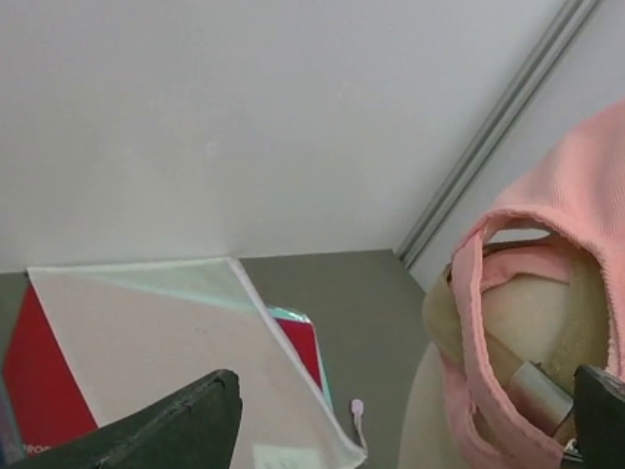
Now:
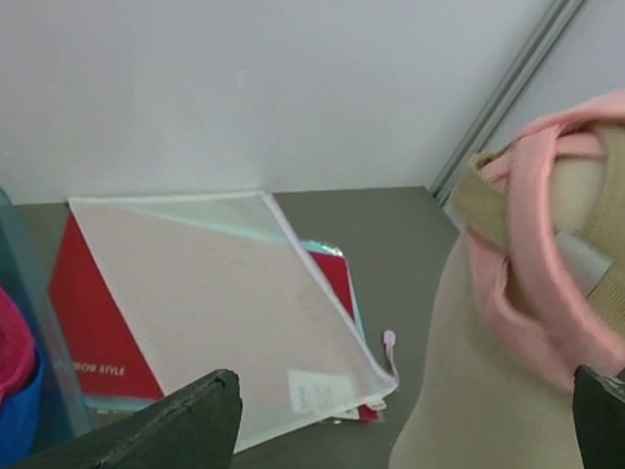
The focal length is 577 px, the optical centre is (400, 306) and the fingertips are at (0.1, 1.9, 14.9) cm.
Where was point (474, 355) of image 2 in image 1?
out of view
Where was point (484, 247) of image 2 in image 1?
[453, 371]
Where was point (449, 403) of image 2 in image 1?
out of view
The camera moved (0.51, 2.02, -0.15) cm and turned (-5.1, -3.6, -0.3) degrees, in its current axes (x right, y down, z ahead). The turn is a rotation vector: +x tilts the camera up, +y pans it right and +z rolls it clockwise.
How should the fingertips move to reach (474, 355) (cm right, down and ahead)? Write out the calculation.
Match in image 1: out of view, so can't triangulate
Depth ≈ 20.0 cm
Right of the camera = (x - centre x) × depth / focal length = (474 - 400) × 20.0 / 577 = 2.6 cm
Down from the camera = (y - centre y) × depth / focal length = (355 - 306) × 20.0 / 577 = 1.7 cm
From the fingertips = (right, down, depth) - fingertips = (2.6, 1.7, 20.0) - (0.1, 1.9, 14.9) = (2.5, -0.2, 5.1) cm
If I closed now, would that point be between the fingertips? no
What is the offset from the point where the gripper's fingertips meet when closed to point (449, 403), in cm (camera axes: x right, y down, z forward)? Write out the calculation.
Match in image 1: out of view, so can't triangulate
Depth ≈ 22.3 cm
Right of the camera = (x - centre x) × depth / focal length = (449 - 400) × 22.3 / 577 = 1.9 cm
Down from the camera = (y - centre y) × depth / focal length = (403 - 306) × 22.3 / 577 = 3.7 cm
From the fingertips = (right, down, depth) - fingertips = (1.9, 3.7, 22.3) - (0.1, 1.9, 14.9) = (1.8, 1.8, 7.4) cm
If I closed now, would that point be between the fingertips? no
